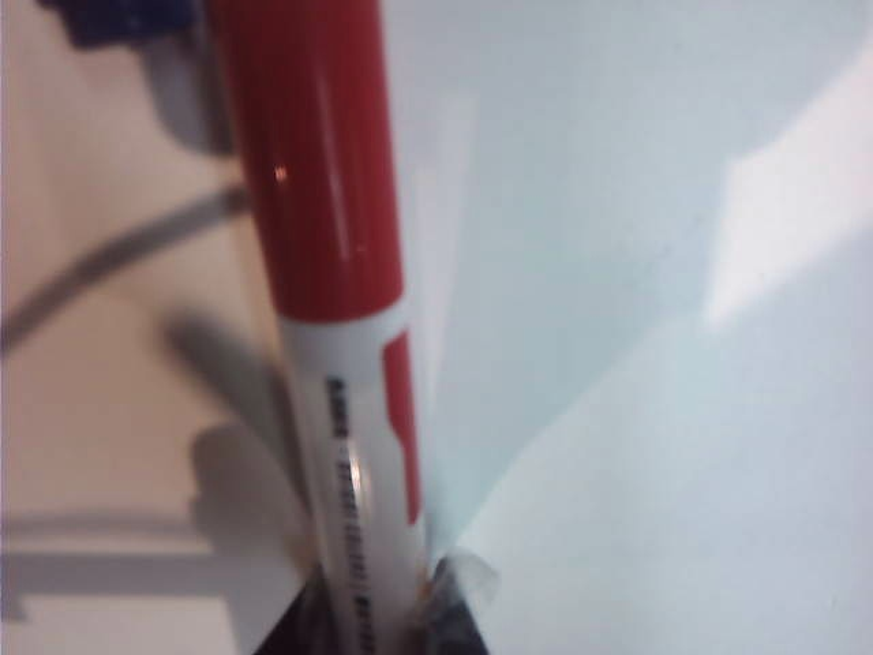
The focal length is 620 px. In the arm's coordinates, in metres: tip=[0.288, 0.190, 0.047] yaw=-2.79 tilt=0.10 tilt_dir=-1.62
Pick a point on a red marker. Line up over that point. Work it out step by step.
Red marker: pixel (304, 68)
Going straight down, the gripper lands at: (386, 567)
Error right in the image ≈ -0.006 m
Error up in the image ≈ 0.071 m
Image right, in the arm's axes = (cos(yaw), sin(yaw)) = (cos(-2.79), sin(-2.79)) = (-0.939, -0.344)
Image up, in the arm's axes = (-sin(yaw), cos(yaw)) = (0.344, -0.939)
Move = error right × image right + error up × image up = -0.006 × (-0.939, -0.344) + 0.071 × (0.344, -0.939) = (0.030, -0.065) m
Target = tip + move = (0.288, 0.190) + (0.030, -0.065) = (0.318, 0.125) m
Distance to move = √(0.030² + (-0.065)²) = 0.072 m
Lined up before moving (within 0.02 m)? 0.072 ≥ 0.02, so no
